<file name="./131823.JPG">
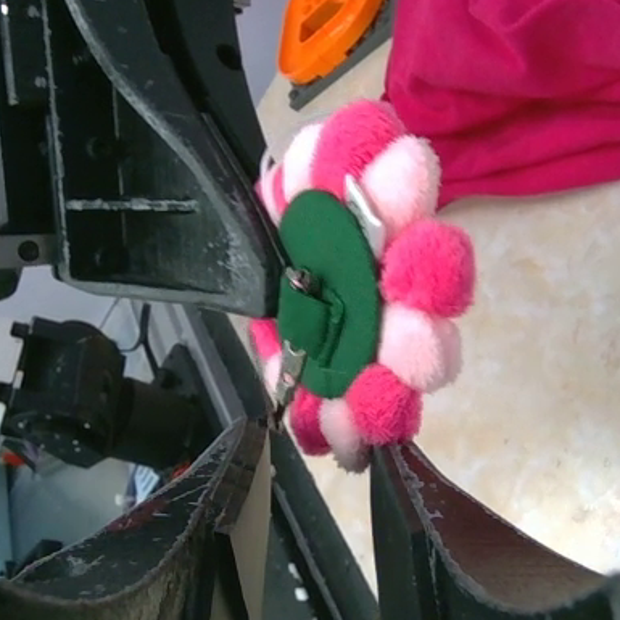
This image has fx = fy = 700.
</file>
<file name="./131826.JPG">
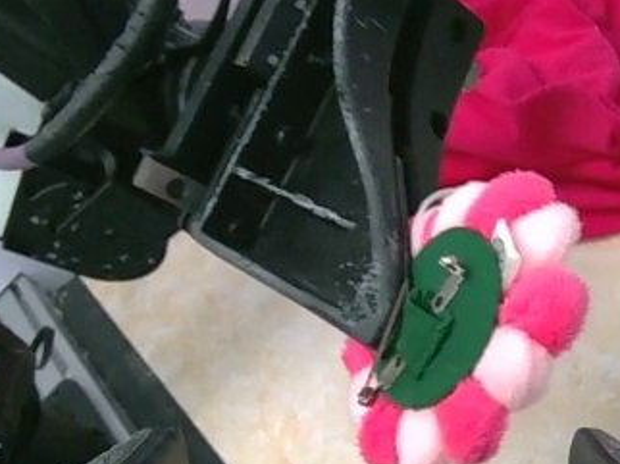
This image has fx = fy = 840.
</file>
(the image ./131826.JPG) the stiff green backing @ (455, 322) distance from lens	17.5 cm
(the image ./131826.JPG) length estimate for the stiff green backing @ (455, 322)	4.0 cm
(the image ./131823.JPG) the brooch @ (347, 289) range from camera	13.0 cm
